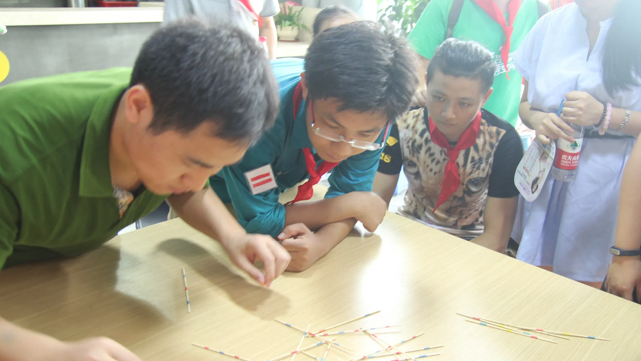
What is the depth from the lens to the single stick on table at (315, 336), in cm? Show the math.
Opposite edges: (275, 321), (352, 351)
Real span across the line of sight ≈ 16.5 cm
Apparent span = √((352 - 275)² + (351 - 321)²) = 83 px
Focal length ≈ 510 px
Distance from the camera = focal length × real span / apparent span = 510 × 16.5 / 83 = 101.4 cm
